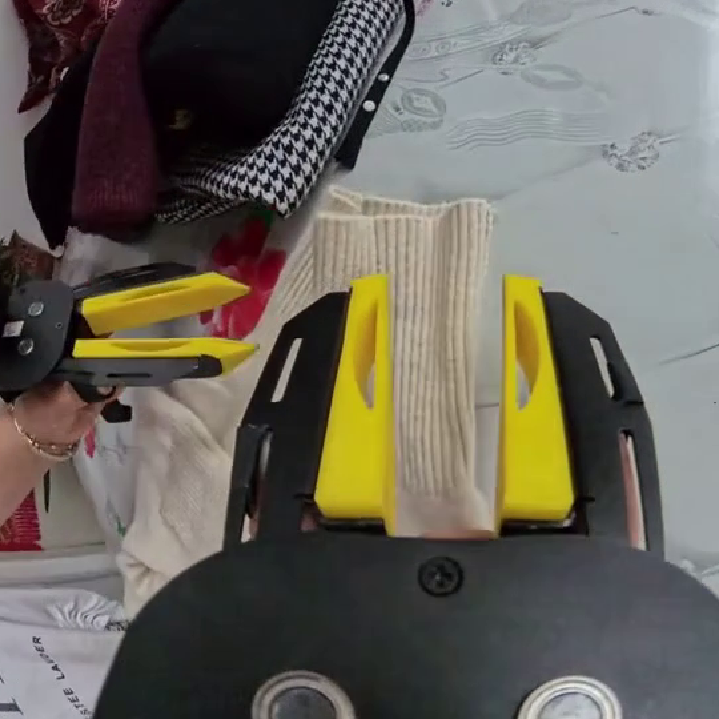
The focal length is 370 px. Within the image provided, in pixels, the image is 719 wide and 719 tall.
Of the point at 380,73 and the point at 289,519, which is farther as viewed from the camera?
the point at 380,73

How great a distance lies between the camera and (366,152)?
266 mm

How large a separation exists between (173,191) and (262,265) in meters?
0.160

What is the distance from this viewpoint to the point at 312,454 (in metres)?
0.075

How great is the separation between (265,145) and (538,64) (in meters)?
0.213

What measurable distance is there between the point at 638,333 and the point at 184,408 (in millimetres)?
345

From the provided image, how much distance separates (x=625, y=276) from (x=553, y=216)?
5.4cm

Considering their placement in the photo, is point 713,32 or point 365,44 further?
point 365,44

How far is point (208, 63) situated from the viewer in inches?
7.87

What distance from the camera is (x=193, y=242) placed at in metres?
0.413

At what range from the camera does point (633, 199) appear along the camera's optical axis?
5.94 inches

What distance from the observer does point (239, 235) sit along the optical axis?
0.354m

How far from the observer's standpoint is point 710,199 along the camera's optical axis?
12.4 centimetres

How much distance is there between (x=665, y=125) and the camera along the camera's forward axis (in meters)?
0.135

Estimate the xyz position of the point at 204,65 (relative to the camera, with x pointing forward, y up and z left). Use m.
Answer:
(0.200, 0.196, 0.120)

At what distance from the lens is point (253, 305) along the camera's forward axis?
1.084ft

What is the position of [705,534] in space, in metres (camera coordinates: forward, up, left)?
(0.124, -0.098, -0.162)

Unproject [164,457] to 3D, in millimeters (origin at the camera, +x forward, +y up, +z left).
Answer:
(339, -98, 188)

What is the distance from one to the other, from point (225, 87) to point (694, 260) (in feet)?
1.052

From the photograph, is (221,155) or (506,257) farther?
(221,155)

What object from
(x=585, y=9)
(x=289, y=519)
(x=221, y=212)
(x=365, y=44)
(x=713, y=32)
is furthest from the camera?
(x=221, y=212)

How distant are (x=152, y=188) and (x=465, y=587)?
0.954ft

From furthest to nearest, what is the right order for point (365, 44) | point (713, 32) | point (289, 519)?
point (365, 44), point (713, 32), point (289, 519)
